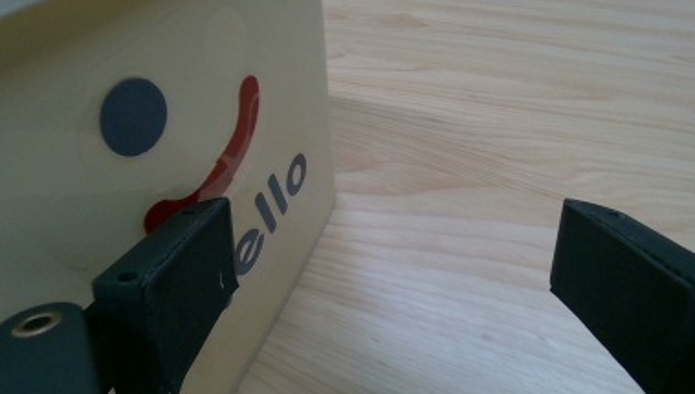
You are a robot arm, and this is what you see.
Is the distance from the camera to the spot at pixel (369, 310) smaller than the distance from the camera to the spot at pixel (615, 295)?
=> no
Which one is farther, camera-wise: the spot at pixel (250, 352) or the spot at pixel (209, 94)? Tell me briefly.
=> The more distant is the spot at pixel (250, 352).
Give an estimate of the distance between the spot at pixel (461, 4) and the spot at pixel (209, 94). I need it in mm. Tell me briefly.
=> Roughly 308 mm.
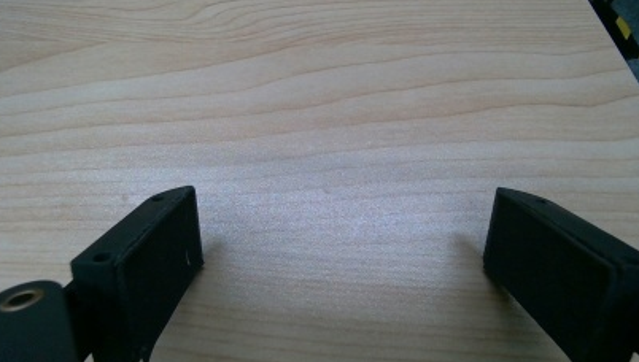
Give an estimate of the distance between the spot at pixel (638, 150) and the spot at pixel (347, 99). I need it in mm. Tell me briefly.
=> Roughly 102 mm.
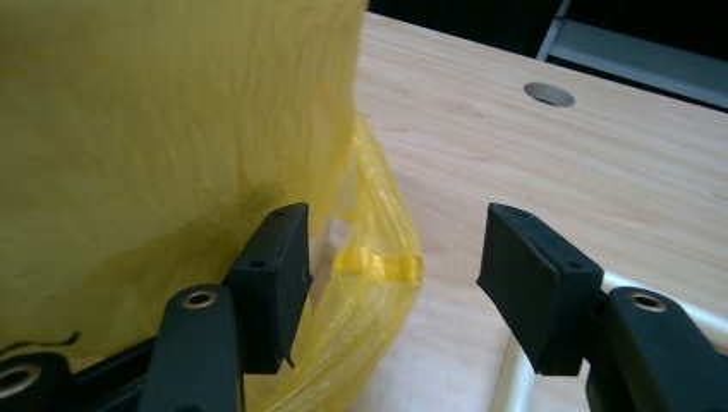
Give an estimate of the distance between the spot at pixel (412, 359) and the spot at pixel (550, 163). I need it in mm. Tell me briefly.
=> Roughly 194 mm.
